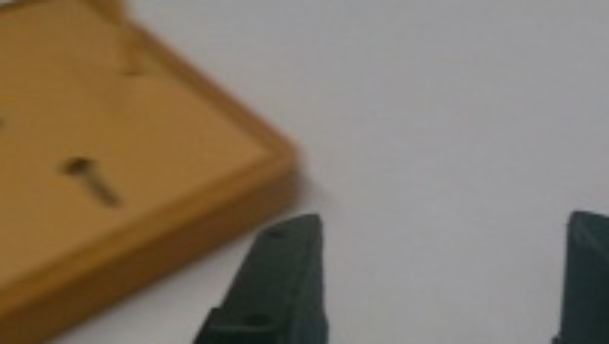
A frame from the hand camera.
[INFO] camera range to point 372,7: 14.0 inches.
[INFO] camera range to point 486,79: 11.8 inches.
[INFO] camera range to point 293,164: 8.8 inches.
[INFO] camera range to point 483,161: 10.0 inches.
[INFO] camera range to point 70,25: 11.7 inches.
